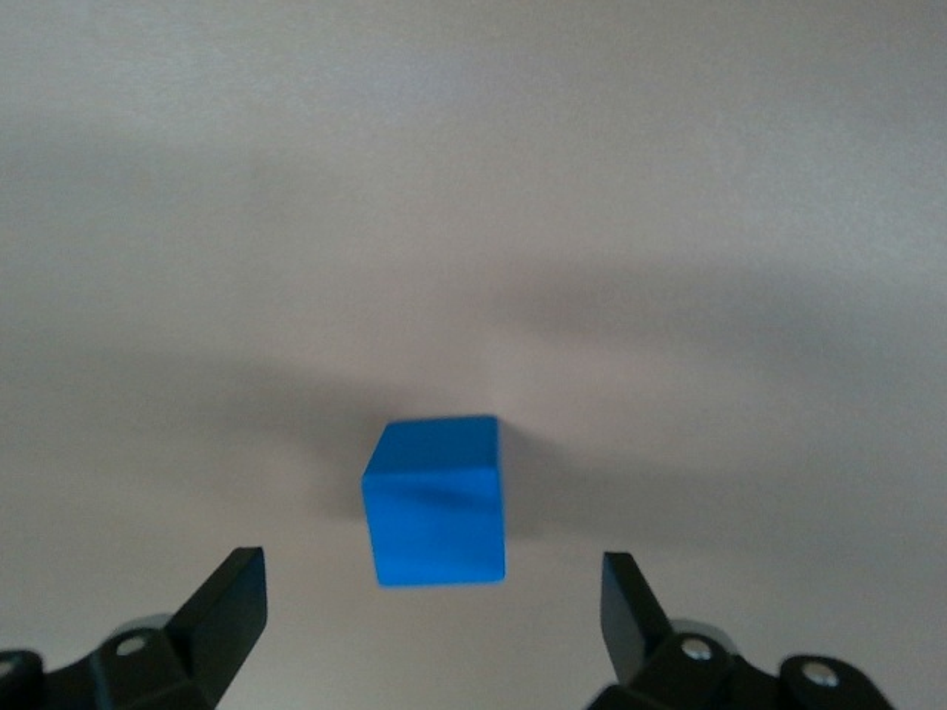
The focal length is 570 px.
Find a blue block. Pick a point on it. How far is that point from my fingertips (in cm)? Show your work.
Where the fingertips would meet: pixel (439, 565), depth ≈ 16.4 cm
Blue block: pixel (432, 502), depth ≈ 20.8 cm
Forward = object depth - fingertip depth = 20.8 - 16.4 = 4.4 cm
Right of the fingertips ≈ -0.5 cm
Down from the fingertips ≈ -0.7 cm
Distance = √(forward² + right² + down²) = √(4.4² + (-0.5)² + (-0.7)²) = 4.5 cm
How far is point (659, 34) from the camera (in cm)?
20.4
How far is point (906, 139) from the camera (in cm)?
21.2
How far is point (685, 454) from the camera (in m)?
0.253
